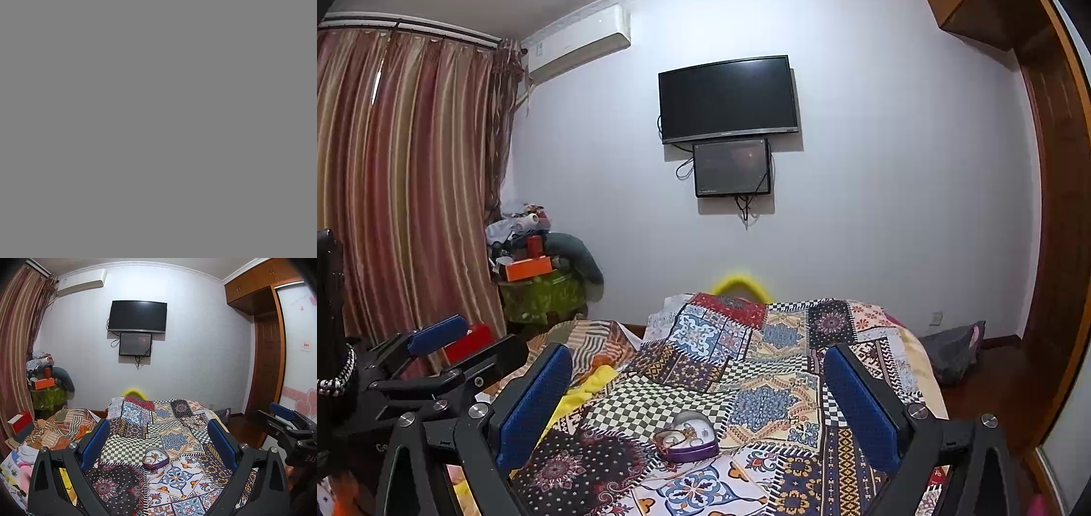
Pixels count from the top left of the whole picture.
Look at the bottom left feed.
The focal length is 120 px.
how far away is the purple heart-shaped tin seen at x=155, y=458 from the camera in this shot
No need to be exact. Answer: 0.4 metres
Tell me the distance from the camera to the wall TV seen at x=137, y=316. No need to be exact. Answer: 1.3 metres
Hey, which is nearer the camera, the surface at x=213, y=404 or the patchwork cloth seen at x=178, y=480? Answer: the patchwork cloth seen at x=178, y=480
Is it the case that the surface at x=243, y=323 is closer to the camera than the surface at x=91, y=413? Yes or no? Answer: no
